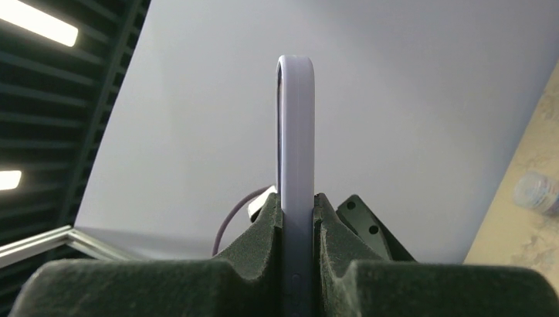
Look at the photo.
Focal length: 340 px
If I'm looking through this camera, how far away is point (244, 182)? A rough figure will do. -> About 82 cm.
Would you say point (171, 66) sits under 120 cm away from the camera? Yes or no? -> Yes.
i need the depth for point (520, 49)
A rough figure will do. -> Around 67 cm.
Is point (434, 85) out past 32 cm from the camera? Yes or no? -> Yes.
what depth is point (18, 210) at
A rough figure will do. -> The camera is 235 cm from point (18, 210).
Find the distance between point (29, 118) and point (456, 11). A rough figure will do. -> ~246 cm
